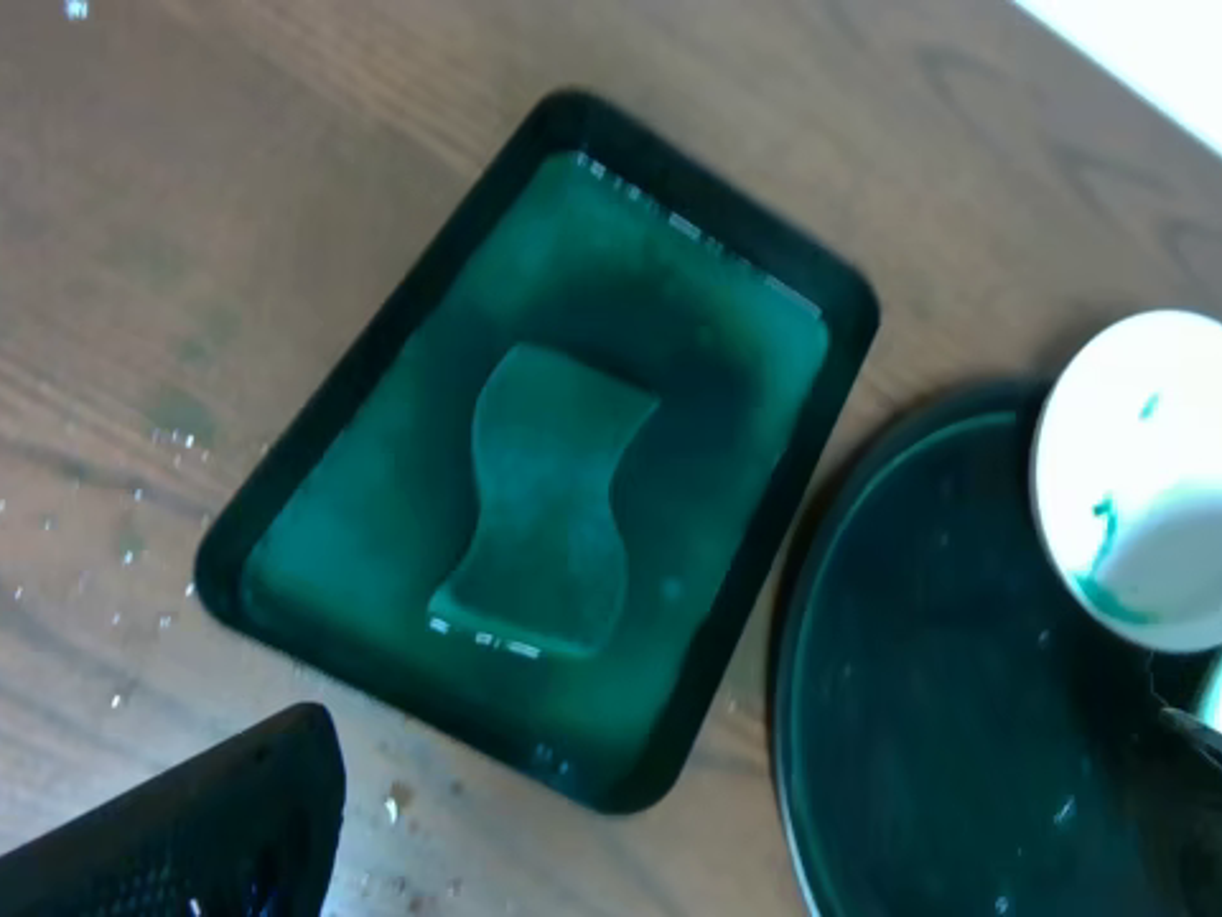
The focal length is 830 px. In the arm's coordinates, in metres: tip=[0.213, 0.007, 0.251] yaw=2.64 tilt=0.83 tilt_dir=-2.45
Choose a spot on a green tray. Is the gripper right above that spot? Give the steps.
Green tray: pixel (502, 526)
Going straight down, the gripper lands at: (483, 720)
Error right in the picture ≈ 0.000 m
Error up in the picture ≈ 0.077 m
Picture right, in the arm's axes = (cos(yaw), sin(yaw)) = (cos(2.64), sin(2.64)) = (-0.877, 0.481)
Picture up, in the arm's axes = (-sin(yaw), cos(yaw)) = (-0.481, -0.877)
Move = error right * picture right + error up * picture up = 0.000 * (-0.877, 0.481) + 0.077 * (-0.481, -0.877) = (-0.037, -0.068) m
New position = tip + move = (0.213, 0.007) + (-0.037, -0.068) = (0.176, -0.061) m
Distance to move = sqrt((-0.037)^2 + (-0.068)^2) = 0.077 m
Lined up (within 0.02 m)? 0.077 >= 0.02, so no
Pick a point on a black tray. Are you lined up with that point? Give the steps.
Black tray: pixel (574, 128)
Going straight down, the gripper lands at: (483, 720)
Error right in the picture ≈ 0.012 m
Error up in the picture ≈ 0.265 m
Picture right, in the arm's axes = (cos(yaw), sin(yaw)) = (cos(2.64), sin(2.64)) = (-0.877, 0.481)
Picture up, in the arm's axes = (-sin(yaw), cos(yaw)) = (-0.481, -0.877)
Move = error right * picture right + error up * picture up = 0.012 * (-0.877, 0.481) + 0.265 * (-0.481, -0.877) = (-0.138, -0.227) m
New position = tip + move = (0.213, 0.007) + (-0.138, -0.227) = (0.075, -0.220) m
Distance to move = sqrt((-0.138)^2 + (-0.227)^2) = 0.266 m
Lined up (within 0.02 m)? 0.266 >= 0.02, so no
